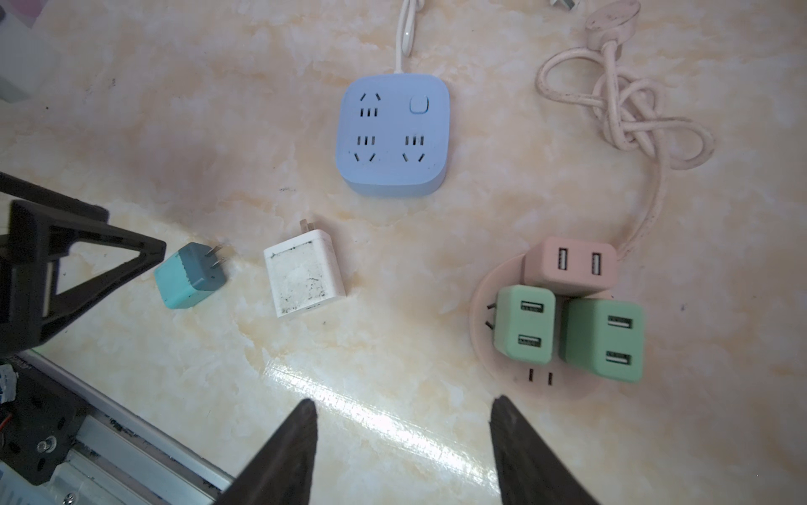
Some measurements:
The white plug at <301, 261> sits 6.6 inches from the gripper's fingertips.
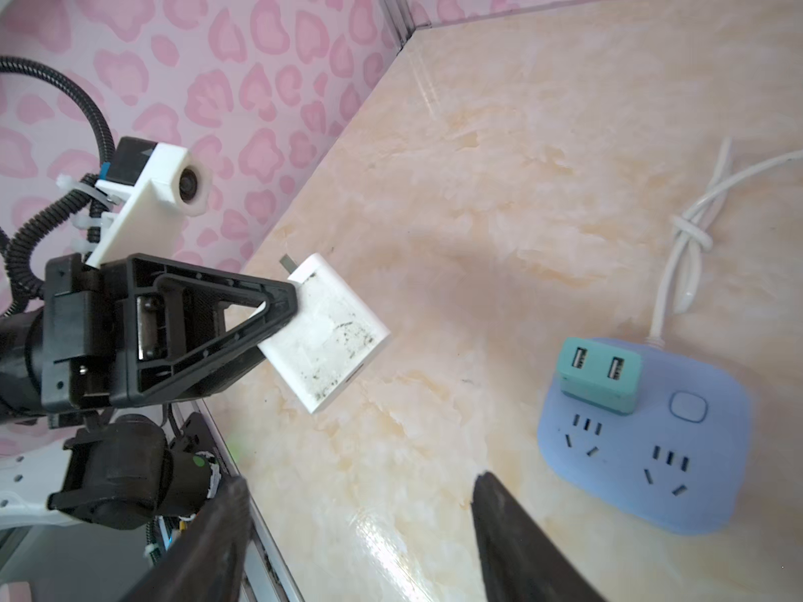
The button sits 9.0 inches from the gripper's fingertips.
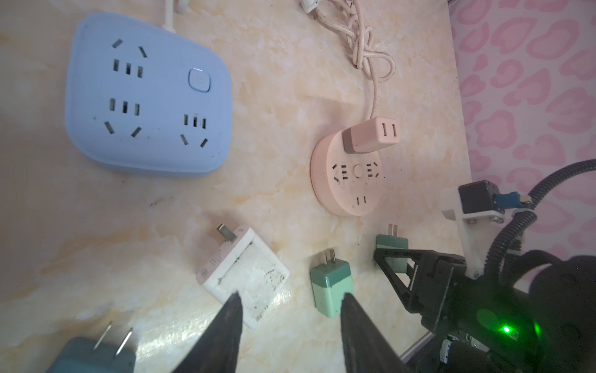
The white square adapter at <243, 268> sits 3.1 inches from the gripper's fingertips.
